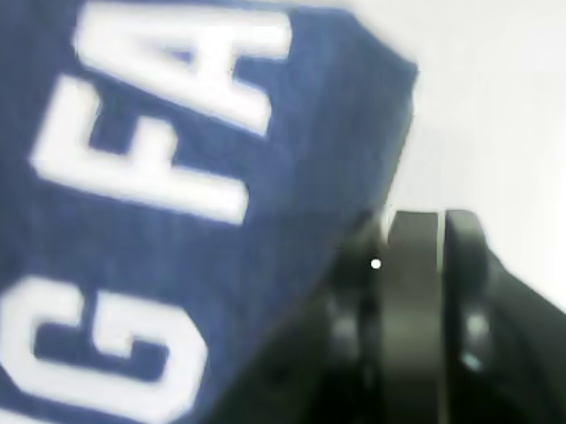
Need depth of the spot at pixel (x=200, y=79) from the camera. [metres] 0.148 metres
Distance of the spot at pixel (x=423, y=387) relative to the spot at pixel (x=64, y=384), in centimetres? 8.5 centimetres
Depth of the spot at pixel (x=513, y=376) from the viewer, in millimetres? 80 millimetres
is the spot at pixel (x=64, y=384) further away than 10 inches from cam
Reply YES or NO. NO
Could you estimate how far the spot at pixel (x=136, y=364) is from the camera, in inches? 5.9 inches
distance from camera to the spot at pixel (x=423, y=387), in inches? 3.6 inches
